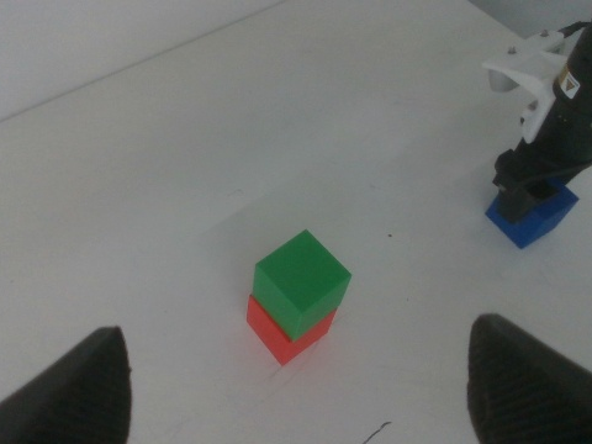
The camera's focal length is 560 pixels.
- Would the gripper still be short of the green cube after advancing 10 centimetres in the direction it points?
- Yes.
